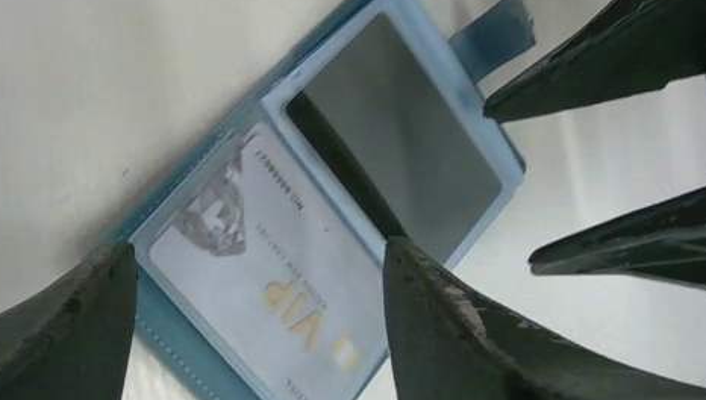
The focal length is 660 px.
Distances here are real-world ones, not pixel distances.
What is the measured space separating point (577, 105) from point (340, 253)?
0.10 m

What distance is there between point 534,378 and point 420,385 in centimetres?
4.0

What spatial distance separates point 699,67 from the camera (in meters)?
0.23

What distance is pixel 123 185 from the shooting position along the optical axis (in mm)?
185

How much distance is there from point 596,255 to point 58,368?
163 mm

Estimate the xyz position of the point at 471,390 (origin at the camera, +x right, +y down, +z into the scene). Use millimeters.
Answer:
(15, 24, 88)

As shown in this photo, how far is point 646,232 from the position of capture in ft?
0.62

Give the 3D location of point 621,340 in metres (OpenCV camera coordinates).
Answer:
(0.127, 0.067, 0.334)

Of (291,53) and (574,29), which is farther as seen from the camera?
(574,29)

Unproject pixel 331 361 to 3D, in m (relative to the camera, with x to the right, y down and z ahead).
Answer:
(-0.008, 0.054, 0.222)

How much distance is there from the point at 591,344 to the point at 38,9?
0.27 meters

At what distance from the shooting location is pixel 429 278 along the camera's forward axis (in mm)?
118

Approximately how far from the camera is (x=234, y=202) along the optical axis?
7.76 inches

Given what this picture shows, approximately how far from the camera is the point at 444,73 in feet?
0.81

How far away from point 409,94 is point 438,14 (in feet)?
0.15

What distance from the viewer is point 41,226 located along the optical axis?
0.17 m

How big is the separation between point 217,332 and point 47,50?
95 millimetres

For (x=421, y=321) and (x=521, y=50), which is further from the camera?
(x=521, y=50)

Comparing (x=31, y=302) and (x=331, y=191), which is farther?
(x=331, y=191)

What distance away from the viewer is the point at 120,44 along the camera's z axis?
184mm

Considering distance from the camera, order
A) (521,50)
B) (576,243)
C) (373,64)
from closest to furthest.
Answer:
(576,243)
(373,64)
(521,50)

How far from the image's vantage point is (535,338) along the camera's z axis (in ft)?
0.31

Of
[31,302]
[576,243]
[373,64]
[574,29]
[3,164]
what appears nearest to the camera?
[31,302]
